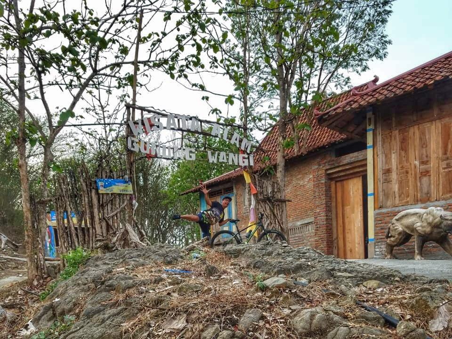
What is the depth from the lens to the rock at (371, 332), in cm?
363.7
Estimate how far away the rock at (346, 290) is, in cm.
460.0
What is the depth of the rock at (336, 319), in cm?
381.4
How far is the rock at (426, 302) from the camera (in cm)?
399.8
